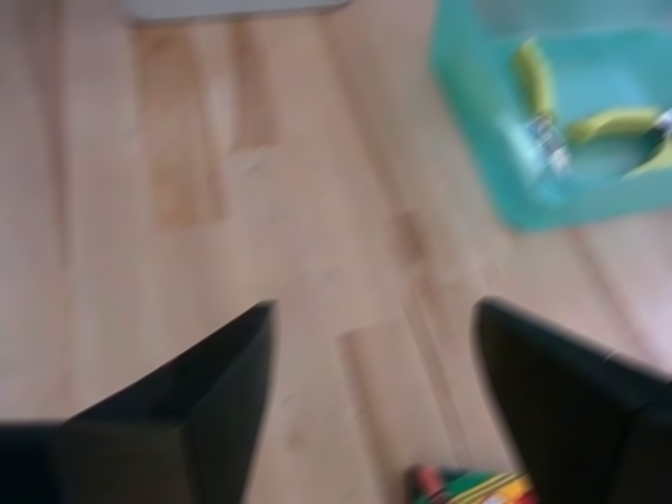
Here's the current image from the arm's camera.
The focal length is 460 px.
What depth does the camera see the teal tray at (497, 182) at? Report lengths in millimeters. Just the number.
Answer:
282
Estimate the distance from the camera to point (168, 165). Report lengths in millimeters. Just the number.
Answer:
278
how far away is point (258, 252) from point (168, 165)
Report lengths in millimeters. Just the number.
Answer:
80
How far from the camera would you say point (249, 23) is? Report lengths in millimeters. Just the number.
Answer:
338
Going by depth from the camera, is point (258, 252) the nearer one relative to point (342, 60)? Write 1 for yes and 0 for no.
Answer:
1
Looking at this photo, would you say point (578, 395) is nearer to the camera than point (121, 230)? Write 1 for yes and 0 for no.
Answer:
1
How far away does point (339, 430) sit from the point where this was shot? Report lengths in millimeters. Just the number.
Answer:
225
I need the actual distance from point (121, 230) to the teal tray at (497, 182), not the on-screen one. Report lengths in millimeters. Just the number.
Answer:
224
